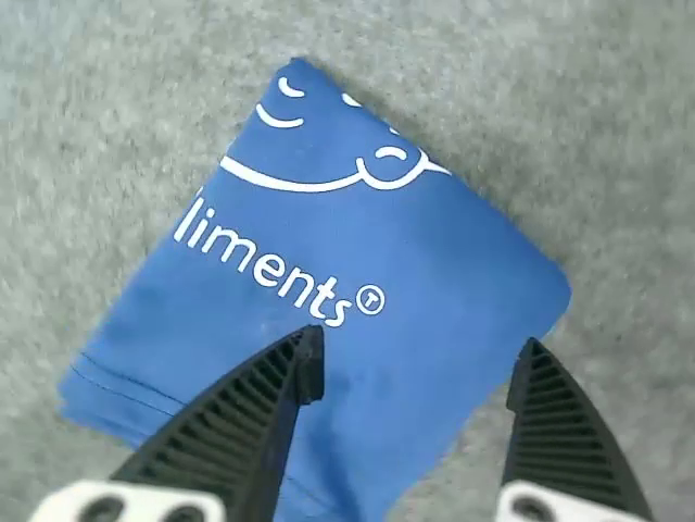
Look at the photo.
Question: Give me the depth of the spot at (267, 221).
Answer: ~21.6 cm

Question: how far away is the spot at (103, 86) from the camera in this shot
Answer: ~21.4 cm

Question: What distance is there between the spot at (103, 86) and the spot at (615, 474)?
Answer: ~23.1 cm

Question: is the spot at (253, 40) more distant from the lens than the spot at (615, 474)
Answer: Yes

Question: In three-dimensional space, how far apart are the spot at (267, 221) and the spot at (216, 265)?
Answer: ~3.1 cm

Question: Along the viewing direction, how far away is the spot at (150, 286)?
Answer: ~22.1 cm

